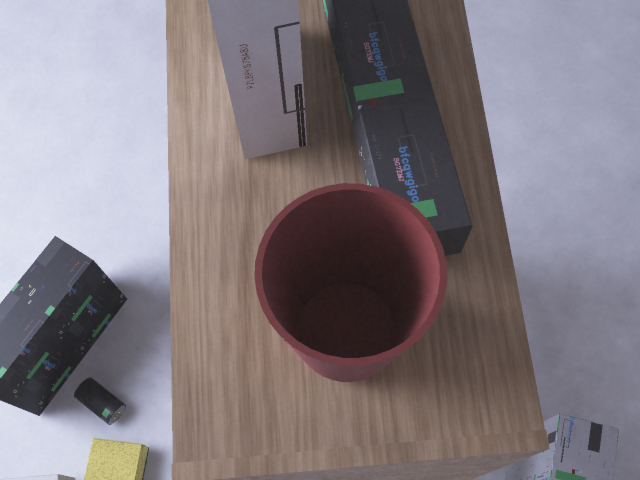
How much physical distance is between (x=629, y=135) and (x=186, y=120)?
0.90m

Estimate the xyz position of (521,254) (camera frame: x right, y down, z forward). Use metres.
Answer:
(0.288, 0.021, 1.085)

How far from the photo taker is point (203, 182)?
0.43 meters

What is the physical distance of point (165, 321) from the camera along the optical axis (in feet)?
3.47

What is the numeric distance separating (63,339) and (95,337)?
86 mm

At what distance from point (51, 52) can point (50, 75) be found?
0.04m

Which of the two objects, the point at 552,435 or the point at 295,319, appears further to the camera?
the point at 552,435

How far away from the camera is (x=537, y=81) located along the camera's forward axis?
1.19 meters

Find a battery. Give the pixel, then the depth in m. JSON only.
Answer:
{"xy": [99, 400], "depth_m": 0.986}

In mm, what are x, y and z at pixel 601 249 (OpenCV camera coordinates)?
(403, 14, 1086)

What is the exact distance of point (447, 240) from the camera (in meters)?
0.39

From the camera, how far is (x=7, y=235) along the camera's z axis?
110.8cm

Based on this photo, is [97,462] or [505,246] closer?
[505,246]

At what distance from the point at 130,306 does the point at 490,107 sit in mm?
617

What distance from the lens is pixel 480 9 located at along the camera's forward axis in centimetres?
123.9

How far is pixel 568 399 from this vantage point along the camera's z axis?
101.0 centimetres

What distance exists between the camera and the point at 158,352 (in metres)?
1.04

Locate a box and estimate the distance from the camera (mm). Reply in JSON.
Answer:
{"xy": [52, 324], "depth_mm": 909}

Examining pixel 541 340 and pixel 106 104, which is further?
pixel 106 104
